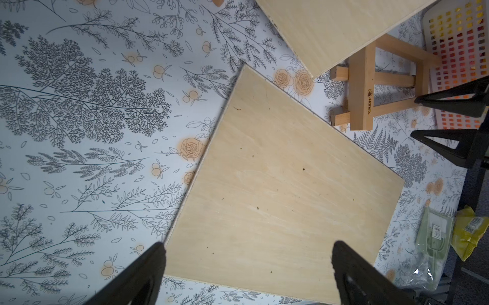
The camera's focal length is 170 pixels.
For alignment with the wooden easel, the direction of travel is right.
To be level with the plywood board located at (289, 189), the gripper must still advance seventeen centimetres.
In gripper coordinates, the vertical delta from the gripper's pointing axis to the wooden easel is seven centimetres up.
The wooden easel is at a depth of twenty-eight centimetres.
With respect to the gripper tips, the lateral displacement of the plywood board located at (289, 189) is seven centimetres to the right.
